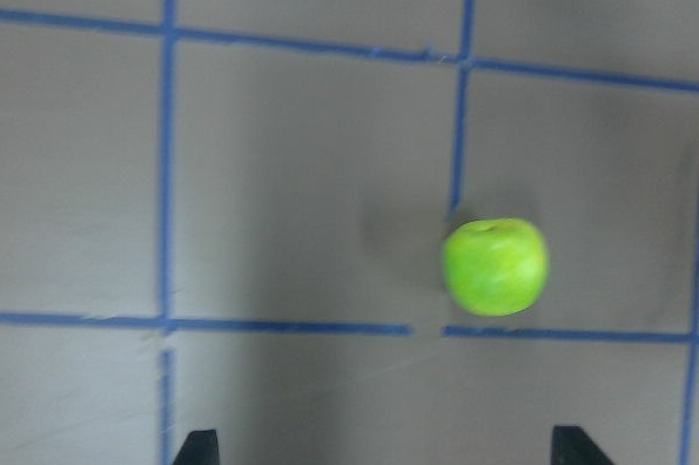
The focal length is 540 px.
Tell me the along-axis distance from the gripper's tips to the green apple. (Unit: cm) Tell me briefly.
Approximately 25.5 cm.
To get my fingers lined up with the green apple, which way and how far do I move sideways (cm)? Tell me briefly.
It comes to 10.2 cm right.
